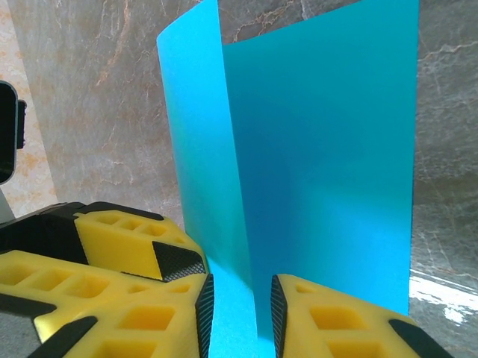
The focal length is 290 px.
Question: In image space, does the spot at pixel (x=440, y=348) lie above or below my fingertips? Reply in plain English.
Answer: In the photo, the spot at pixel (x=440, y=348) is below the fingertips.

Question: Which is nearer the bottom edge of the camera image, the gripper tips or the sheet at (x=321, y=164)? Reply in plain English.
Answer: The gripper tips are closer to the bottom edge than the sheet at (x=321, y=164).

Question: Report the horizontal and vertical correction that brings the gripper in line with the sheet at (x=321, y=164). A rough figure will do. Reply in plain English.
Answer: Needs 32mm right and 25mm up to point at the sheet at (x=321, y=164).

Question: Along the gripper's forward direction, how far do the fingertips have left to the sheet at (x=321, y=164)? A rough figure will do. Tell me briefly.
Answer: Roughly 40mm.

